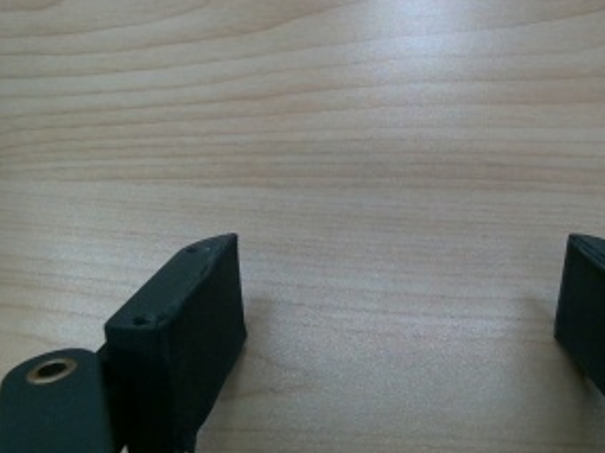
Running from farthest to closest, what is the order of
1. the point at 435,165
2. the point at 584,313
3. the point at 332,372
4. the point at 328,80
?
1. the point at 328,80
2. the point at 435,165
3. the point at 332,372
4. the point at 584,313

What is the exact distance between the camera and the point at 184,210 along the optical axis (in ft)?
0.416

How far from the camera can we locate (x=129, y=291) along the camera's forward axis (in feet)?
0.382

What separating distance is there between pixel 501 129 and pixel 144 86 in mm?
109

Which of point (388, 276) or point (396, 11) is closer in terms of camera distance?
point (388, 276)

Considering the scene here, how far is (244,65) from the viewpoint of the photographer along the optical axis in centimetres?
15.3

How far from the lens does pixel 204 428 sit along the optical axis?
9.8cm

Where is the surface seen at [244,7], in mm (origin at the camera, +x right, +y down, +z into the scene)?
(-20, -77, 168)

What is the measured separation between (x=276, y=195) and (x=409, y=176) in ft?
0.118

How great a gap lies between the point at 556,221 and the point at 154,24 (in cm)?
14.5

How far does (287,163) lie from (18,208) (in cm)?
7.2

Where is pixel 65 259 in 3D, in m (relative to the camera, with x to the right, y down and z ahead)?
(-0.058, 0.008, 0.123)

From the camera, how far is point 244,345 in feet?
0.351

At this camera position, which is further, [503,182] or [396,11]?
[396,11]

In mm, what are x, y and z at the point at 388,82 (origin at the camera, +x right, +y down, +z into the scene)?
(27, -45, 143)

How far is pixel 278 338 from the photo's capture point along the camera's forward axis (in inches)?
4.17

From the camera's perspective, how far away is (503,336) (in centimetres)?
9.9

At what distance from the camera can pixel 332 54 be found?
0.152 metres

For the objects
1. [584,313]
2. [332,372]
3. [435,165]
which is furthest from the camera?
[435,165]

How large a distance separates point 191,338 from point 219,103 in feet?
0.302

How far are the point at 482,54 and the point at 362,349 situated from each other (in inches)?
4.06

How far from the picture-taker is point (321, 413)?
0.097 m
